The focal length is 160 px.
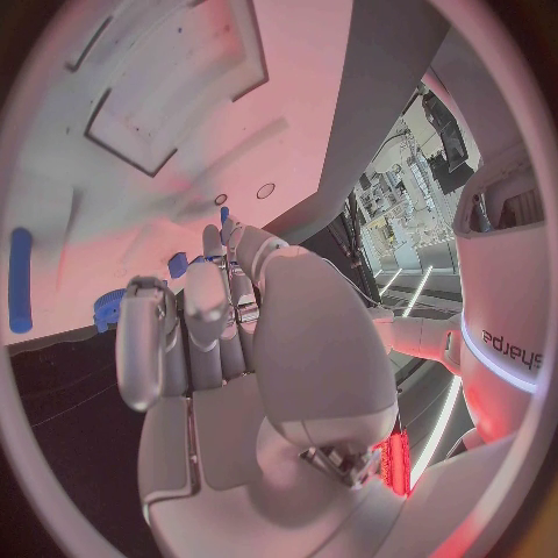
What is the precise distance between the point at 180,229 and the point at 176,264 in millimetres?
41

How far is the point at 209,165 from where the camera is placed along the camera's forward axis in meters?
0.094

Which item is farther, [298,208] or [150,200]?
[298,208]

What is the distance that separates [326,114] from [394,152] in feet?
9.089

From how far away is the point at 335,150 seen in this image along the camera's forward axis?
163mm

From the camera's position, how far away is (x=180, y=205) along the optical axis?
0.109 m

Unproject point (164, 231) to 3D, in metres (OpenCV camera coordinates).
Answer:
(-0.100, -0.034, 0.121)

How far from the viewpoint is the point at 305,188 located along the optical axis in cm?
21.9

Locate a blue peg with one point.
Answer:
[19,279]

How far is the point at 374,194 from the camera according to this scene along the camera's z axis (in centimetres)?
251.6

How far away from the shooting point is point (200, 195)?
0.114 metres

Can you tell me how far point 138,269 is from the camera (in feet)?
0.447

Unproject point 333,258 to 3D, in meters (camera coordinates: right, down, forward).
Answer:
(0.268, -0.070, 0.672)

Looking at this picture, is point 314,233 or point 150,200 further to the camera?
point 314,233

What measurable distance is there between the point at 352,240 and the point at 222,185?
656mm

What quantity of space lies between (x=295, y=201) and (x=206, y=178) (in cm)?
17.0

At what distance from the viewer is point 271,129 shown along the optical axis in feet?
0.319

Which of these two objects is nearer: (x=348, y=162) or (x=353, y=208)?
(x=348, y=162)
